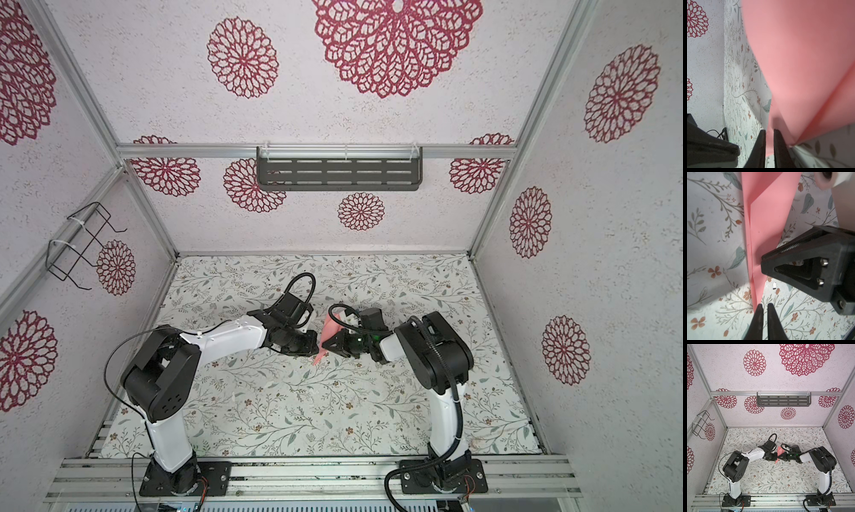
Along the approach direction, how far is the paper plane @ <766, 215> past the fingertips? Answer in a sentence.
The forward offset of the paper plane @ <766, 215> from the gripper's fingertips along the approach axis is 6.5 cm.
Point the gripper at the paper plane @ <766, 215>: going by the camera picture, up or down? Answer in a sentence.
In image space, the end effector points at the paper plane @ <766, 215> after moving up.
